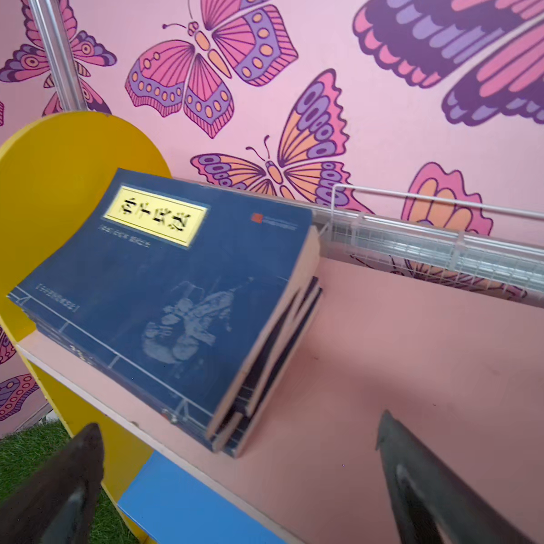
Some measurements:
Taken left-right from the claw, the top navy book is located 4 centimetres to the left.
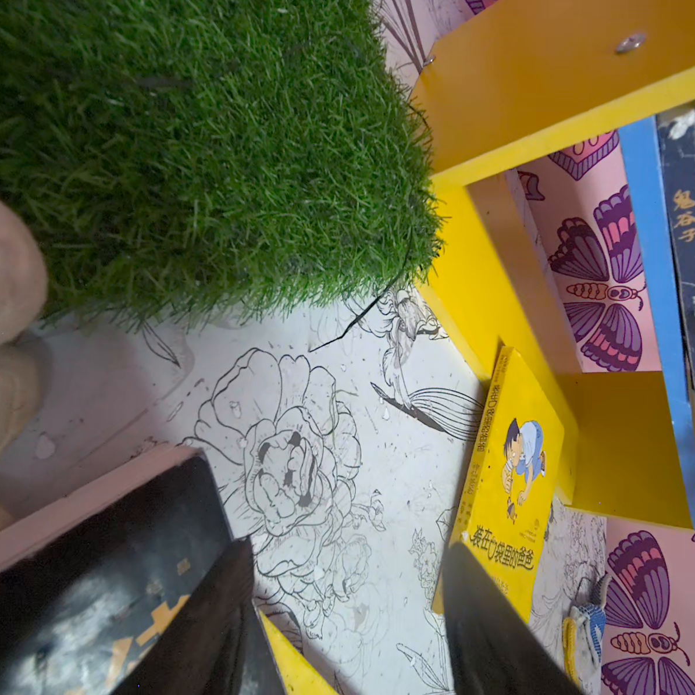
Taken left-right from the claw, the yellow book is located 13 centimetres to the right.
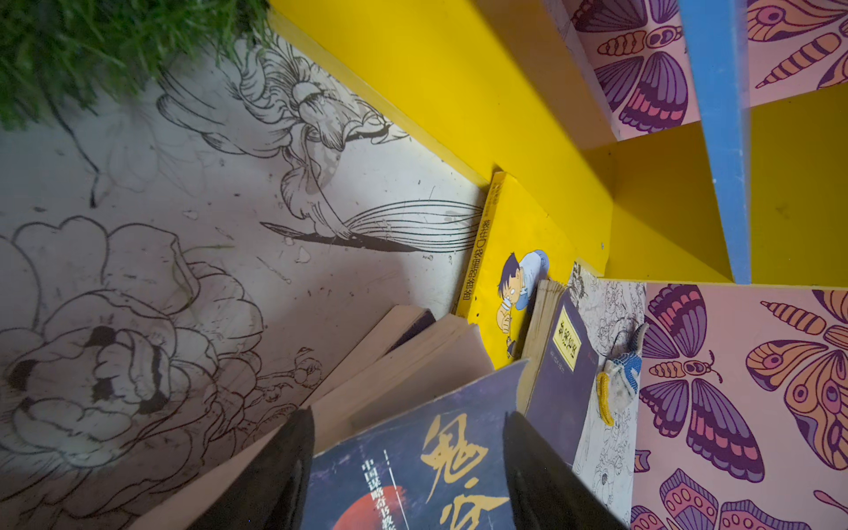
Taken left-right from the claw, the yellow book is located 10 centimetres to the right.
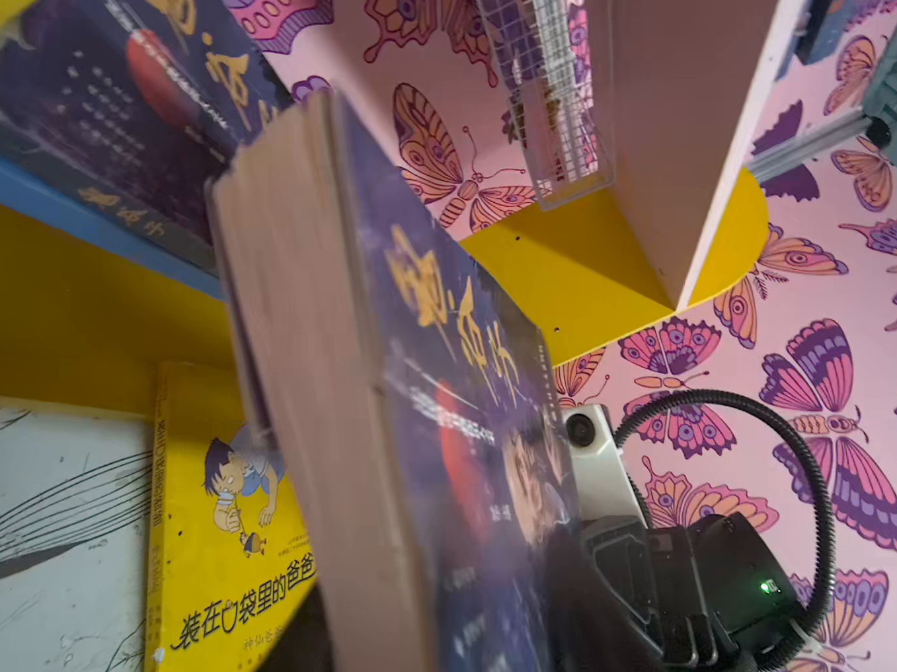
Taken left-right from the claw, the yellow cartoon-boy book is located 15 centimetres to the left.
